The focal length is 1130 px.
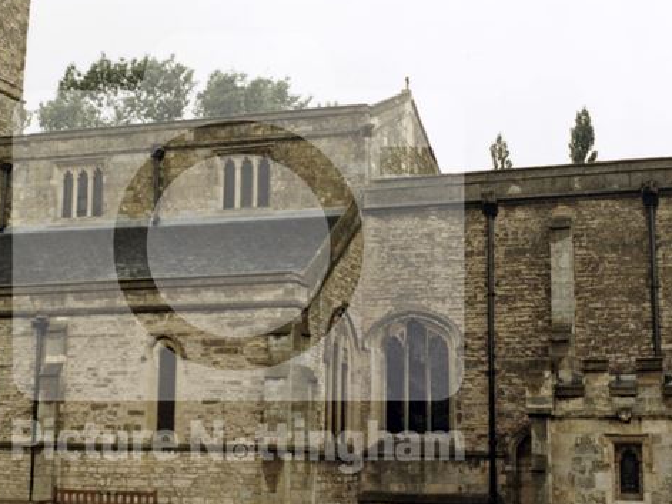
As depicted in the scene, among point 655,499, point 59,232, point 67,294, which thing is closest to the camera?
point 655,499

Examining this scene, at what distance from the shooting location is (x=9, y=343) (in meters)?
27.5

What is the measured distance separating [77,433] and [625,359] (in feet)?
43.0

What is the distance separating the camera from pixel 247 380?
82.7 ft

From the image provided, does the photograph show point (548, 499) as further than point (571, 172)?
No

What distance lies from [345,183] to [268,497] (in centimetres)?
967

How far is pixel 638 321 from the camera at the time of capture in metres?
27.8

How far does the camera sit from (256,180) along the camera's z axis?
31676 millimetres

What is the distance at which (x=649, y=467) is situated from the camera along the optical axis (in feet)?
74.4

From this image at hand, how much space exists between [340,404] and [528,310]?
5266mm

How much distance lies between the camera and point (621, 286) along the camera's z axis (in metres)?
28.1

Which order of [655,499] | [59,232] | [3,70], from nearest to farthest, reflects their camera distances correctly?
[655,499]
[59,232]
[3,70]

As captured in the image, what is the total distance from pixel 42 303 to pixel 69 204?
6557 millimetres

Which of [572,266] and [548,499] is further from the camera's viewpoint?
[572,266]

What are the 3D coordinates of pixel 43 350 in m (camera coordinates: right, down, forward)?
(-7.05, 2.38, 26.81)

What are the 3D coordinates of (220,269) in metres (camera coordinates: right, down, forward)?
(-2.74, 0.41, 26.64)

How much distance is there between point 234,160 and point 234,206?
134cm

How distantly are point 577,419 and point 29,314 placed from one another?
13198mm

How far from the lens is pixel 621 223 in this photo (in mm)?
28477

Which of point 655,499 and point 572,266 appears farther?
point 572,266

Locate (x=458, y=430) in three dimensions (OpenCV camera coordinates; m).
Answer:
(2.98, 4.38, 28.14)

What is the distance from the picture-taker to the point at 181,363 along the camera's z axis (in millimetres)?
25740

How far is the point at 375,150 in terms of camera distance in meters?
31.2
